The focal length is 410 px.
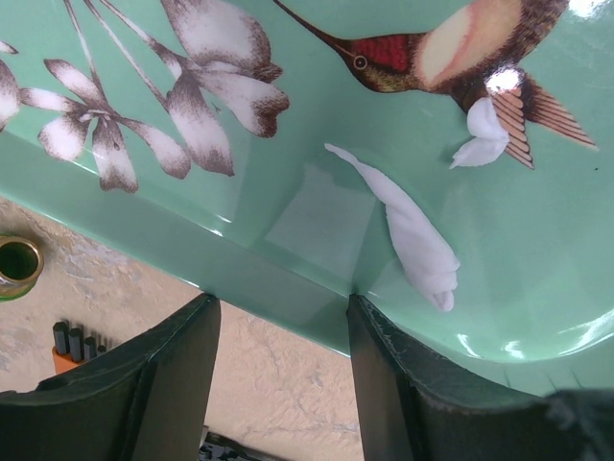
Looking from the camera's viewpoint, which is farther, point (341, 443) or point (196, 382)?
point (341, 443)

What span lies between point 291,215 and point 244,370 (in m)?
0.112

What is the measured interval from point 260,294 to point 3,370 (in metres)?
0.233

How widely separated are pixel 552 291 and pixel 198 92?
4.90 inches

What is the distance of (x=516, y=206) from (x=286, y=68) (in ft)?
0.239

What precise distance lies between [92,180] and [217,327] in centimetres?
6.4

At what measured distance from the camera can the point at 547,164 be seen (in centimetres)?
10.5

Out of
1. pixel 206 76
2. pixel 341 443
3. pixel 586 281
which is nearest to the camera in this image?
pixel 206 76

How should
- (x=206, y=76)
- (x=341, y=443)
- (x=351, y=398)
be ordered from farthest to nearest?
(x=341, y=443), (x=351, y=398), (x=206, y=76)

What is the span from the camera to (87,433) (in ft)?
0.182

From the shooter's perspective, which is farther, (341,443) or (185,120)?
(341,443)

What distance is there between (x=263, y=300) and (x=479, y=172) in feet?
0.265

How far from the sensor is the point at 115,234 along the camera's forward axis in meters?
0.136

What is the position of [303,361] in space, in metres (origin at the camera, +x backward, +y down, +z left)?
(-0.194, 0.062, 0.002)

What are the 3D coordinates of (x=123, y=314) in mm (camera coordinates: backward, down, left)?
(-197, 40, 88)

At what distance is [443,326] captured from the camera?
15.3cm

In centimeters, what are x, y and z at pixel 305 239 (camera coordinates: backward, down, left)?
(-13.8, 0.3, 0.0)

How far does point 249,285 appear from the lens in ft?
0.473

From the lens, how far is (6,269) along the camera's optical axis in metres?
0.158

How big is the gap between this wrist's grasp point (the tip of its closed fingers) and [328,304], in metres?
0.016

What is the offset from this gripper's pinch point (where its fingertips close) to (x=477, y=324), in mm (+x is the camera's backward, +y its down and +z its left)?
(-2, 9, -70)

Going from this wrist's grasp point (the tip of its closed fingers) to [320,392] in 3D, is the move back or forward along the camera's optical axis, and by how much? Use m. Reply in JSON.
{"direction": "forward", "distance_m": 0.061}

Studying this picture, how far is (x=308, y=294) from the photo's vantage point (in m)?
0.149

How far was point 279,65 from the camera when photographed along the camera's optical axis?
10.1 cm

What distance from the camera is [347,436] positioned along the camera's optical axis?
0.775 feet

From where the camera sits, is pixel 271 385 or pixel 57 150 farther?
pixel 271 385

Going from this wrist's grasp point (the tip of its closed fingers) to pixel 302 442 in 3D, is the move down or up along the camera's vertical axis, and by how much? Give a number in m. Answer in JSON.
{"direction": "down", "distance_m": 0.105}
